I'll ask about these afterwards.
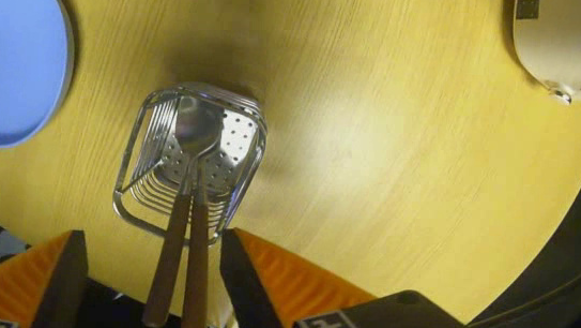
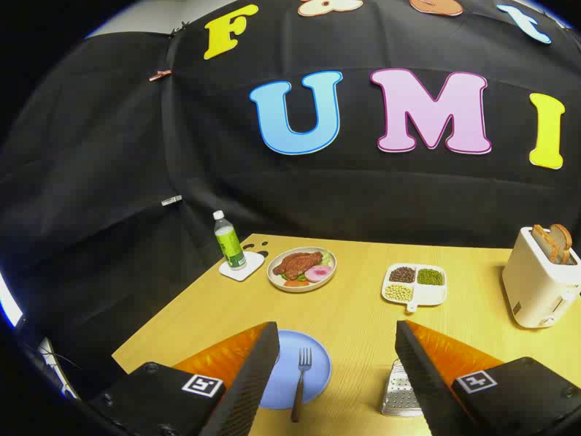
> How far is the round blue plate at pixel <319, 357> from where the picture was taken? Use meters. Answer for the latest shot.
0.360 m.
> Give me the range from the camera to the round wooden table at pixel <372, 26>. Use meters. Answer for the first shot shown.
0.263 m.
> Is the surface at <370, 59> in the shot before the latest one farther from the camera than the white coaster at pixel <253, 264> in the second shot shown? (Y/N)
N.
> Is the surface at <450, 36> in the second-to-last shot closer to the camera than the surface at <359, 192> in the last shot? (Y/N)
Y.
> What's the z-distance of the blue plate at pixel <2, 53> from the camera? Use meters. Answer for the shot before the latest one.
0.243 m.
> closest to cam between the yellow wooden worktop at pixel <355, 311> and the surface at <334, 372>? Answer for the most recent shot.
The surface at <334, 372>.
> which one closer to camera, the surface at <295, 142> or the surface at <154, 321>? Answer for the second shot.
The surface at <154, 321>.
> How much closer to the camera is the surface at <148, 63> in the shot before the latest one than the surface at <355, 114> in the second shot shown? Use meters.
0.388 m.
